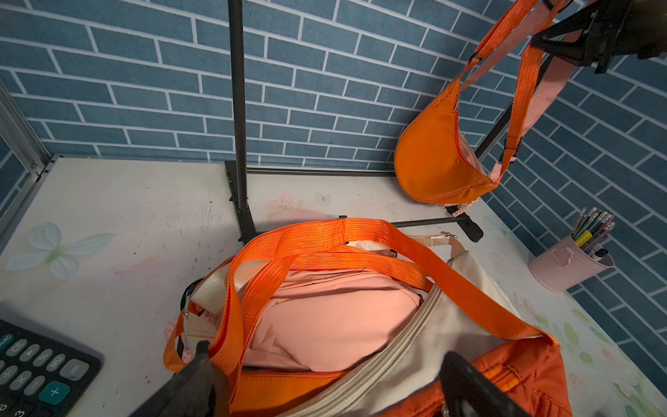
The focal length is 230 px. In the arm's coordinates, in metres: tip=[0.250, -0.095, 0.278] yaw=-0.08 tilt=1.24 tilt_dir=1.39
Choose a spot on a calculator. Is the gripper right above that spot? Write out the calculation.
Calculator: at (49, 367)
Where the gripper would land: (277, 410)
Gap right in the picture ≈ -0.244 m
Gap up in the picture ≈ 0.040 m
Picture right, in the arm's axes = (cos(yaw), sin(yaw)) = (cos(-0.08), sin(-0.08)) = (0.997, -0.080)
Picture up, in the arm's axes = (-sin(yaw), cos(yaw)) = (0.080, 0.997)
Move = gap right * picture right + gap up * picture up = -0.244 * (0.997, -0.080) + 0.040 * (0.080, 0.997) = (-0.240, 0.059) m
Target = tip + move = (0.250, -0.095) + (-0.240, 0.059) = (0.010, -0.036) m
Distance to move = sqrt((-0.240)^2 + 0.059^2) = 0.247 m
Lined up (within 0.02 m)? 0.247 >= 0.02, so no
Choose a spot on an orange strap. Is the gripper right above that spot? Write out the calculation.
Orange strap: at (286, 245)
Where the gripper would land: (277, 410)
Gap right in the picture ≈ -0.014 m (measured parallel to the ground, though from here the point appears right of the landing spot)
Gap up in the picture ≈ 0.143 m
Picture right, in the arm's axes = (cos(yaw), sin(yaw)) = (cos(-0.08), sin(-0.08)) = (0.997, -0.080)
Picture up, in the arm's axes = (-sin(yaw), cos(yaw)) = (0.080, 0.997)
Move = gap right * picture right + gap up * picture up = -0.014 * (0.997, -0.080) + 0.143 * (0.080, 0.997) = (-0.003, 0.144) m
Target = tip + move = (0.250, -0.095) + (-0.003, 0.144) = (0.247, 0.049) m
Distance to move = sqrt((-0.003)^2 + 0.144^2) = 0.144 m
Lined up (within 0.02 m)? 0.144 >= 0.02, so no
